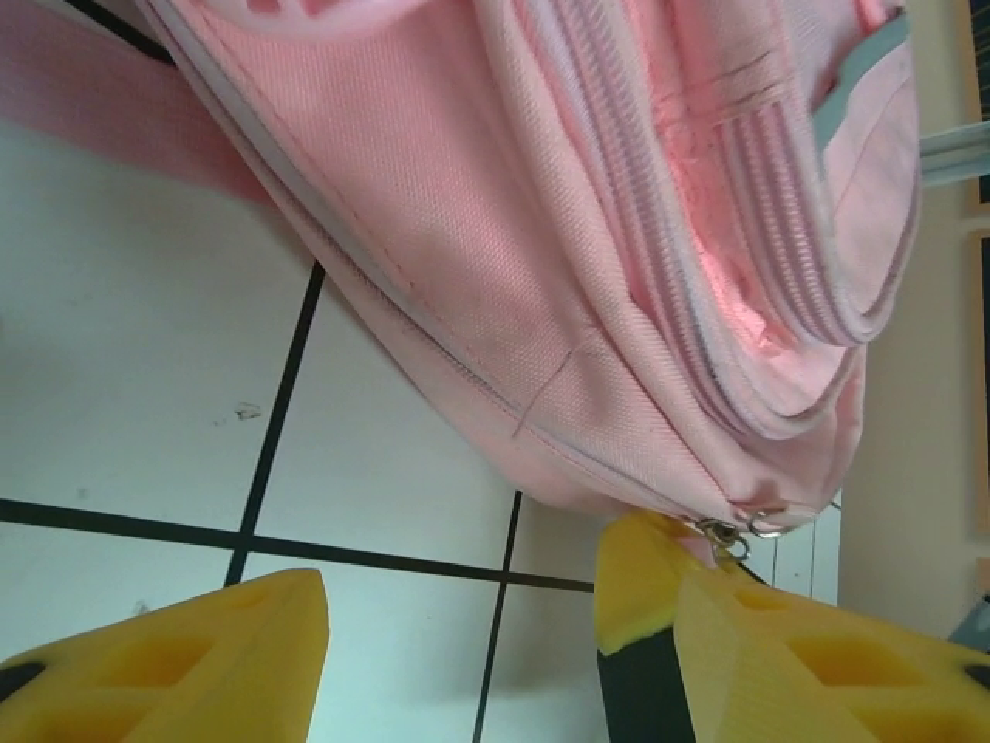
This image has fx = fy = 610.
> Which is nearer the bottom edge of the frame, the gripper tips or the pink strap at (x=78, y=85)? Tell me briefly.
The gripper tips are closer to the bottom edge than the pink strap at (x=78, y=85).
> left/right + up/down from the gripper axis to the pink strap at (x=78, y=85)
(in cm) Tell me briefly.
I'd say 8.6 cm left and 7.0 cm up.
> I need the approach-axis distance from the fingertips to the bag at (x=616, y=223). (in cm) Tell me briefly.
Still 4.1 cm.
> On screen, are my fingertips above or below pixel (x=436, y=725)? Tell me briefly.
In the photo, the fingertips are above pixel (x=436, y=725).
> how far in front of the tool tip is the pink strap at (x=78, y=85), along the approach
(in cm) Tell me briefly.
6.7 cm forward.
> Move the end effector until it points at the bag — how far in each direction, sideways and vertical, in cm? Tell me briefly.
2.0 cm right and 4.8 cm up should do it.
